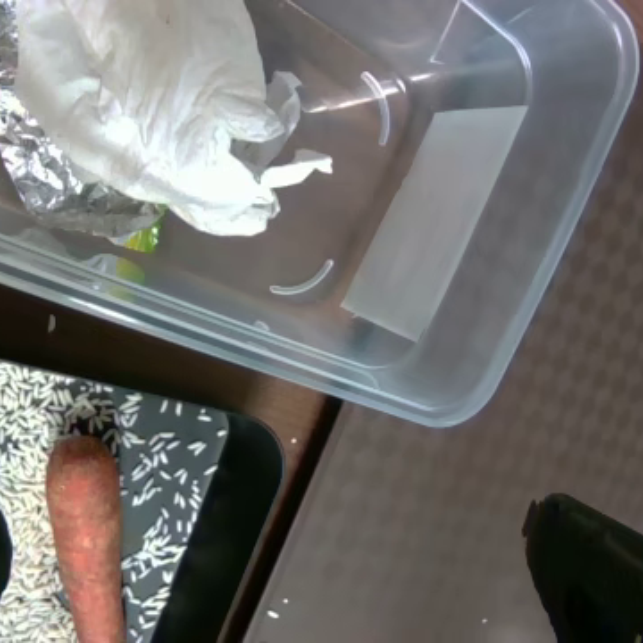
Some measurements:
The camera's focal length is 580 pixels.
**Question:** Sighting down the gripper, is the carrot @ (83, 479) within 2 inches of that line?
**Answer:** Nope.

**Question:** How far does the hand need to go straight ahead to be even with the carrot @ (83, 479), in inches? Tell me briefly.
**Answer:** Estimated 3.7 inches.

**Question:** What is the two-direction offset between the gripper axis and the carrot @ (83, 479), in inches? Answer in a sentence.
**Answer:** The gripper should go 2.6 inches left and 2.8 inches down.

